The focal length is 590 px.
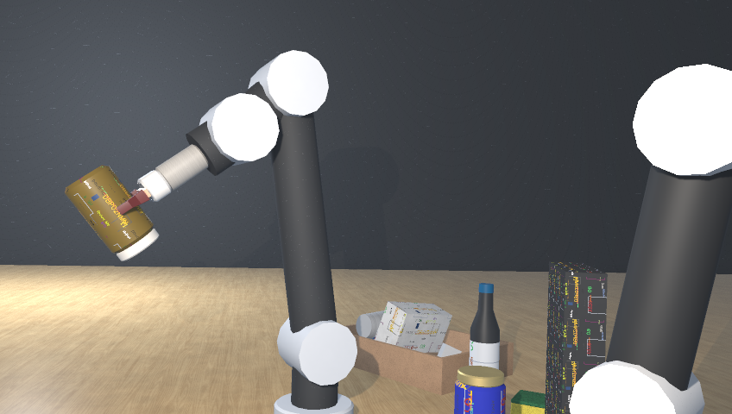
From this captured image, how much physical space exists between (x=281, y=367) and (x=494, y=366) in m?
0.499

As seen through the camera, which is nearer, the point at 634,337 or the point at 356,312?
the point at 634,337

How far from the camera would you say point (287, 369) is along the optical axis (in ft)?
4.472

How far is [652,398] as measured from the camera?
1.683 feet

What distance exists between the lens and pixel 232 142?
0.900 metres

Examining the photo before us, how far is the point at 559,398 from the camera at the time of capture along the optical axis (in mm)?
811

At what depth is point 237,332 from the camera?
175.7 cm

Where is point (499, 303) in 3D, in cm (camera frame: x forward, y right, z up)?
(253.3, 57.5, -41.5)

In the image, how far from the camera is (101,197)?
0.841 m

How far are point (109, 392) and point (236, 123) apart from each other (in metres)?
0.635

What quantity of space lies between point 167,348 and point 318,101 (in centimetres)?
89.3

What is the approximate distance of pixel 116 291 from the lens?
99.56 inches

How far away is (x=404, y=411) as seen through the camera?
3.597ft

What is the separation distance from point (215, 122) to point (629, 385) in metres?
0.655

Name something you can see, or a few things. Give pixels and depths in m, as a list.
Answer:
- jar (104, 214): 0.845 m
- box (413, 326): 1.372 m
- bottle (485, 331): 1.178 m

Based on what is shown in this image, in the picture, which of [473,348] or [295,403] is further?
[473,348]

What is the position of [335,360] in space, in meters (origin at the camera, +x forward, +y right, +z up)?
(0.984, -0.051, -0.257)

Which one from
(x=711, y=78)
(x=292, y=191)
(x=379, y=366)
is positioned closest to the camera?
(x=711, y=78)
